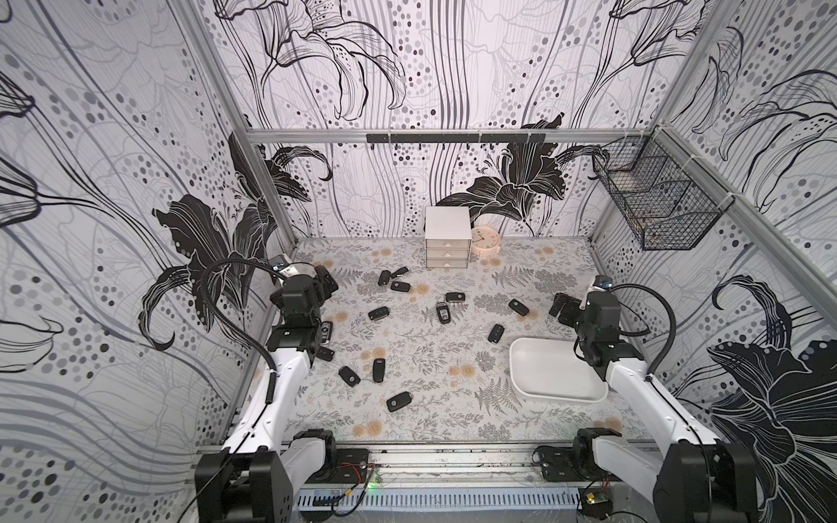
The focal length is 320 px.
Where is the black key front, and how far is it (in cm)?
(396, 402), 83.4 cm
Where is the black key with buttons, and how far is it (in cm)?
(383, 311), 101.9 cm
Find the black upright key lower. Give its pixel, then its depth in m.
(379, 364), 0.903 m
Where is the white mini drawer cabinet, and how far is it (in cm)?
(448, 228), 106.9 cm
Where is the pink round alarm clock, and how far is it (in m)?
(484, 239), 1.198 m
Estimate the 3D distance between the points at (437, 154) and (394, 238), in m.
0.39
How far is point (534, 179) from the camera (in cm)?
108.6
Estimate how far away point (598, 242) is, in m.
1.25
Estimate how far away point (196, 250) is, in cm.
75.9
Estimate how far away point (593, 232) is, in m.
1.24
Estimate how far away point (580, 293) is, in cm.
107.0
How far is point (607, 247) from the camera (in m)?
1.21
